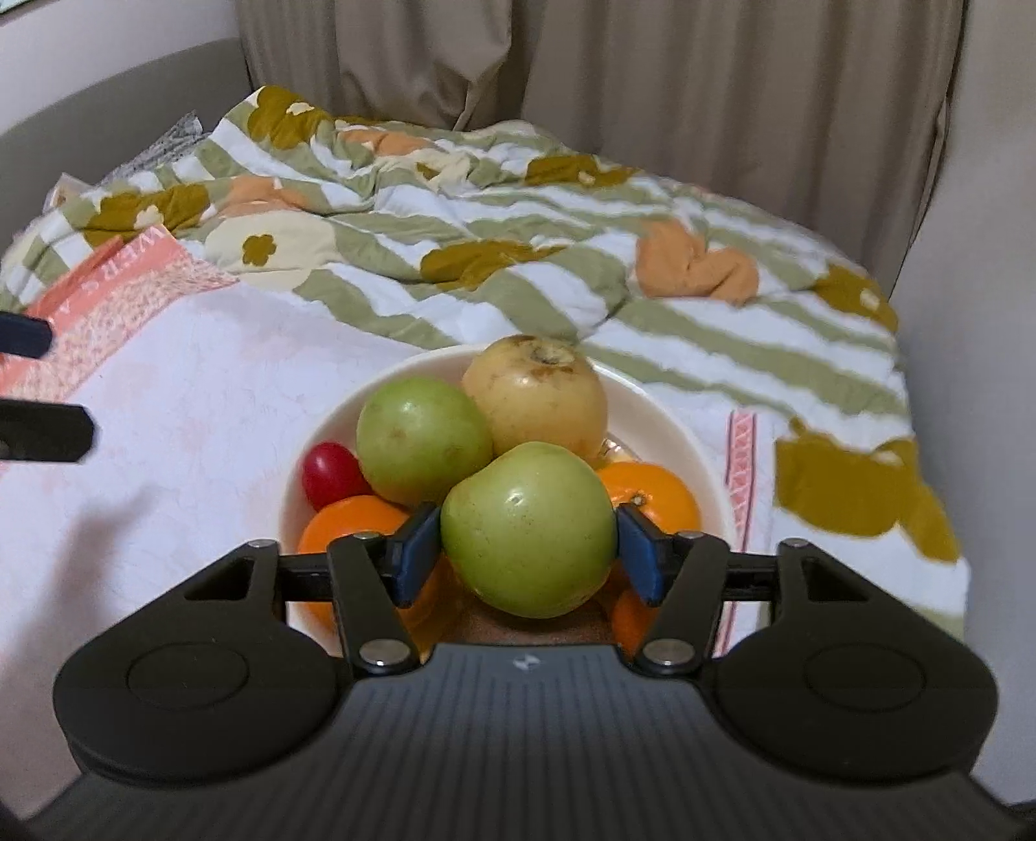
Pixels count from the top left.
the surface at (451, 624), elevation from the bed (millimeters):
33
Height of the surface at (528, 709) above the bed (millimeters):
146
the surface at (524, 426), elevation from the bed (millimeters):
52
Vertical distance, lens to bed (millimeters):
205
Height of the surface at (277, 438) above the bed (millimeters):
0
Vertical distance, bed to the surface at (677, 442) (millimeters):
31
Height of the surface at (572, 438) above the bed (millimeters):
47
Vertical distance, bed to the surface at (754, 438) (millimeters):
0
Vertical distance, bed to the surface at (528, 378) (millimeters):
64
